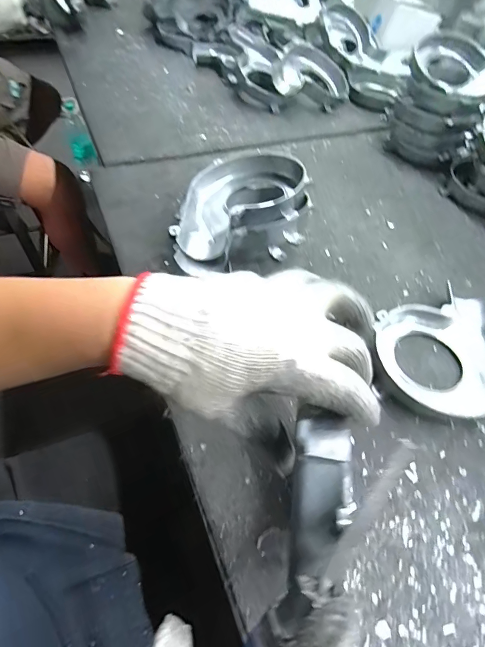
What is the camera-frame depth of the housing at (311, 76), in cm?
79.4
